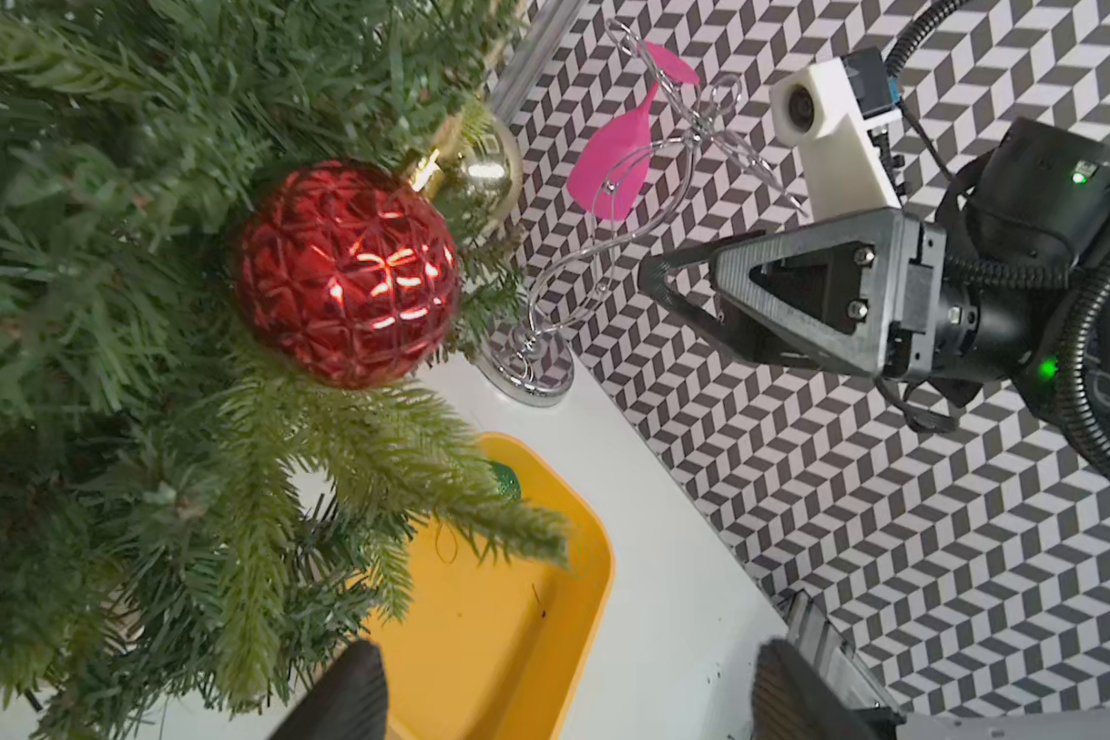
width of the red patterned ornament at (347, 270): 5.2 cm
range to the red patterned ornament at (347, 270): 13.8 cm
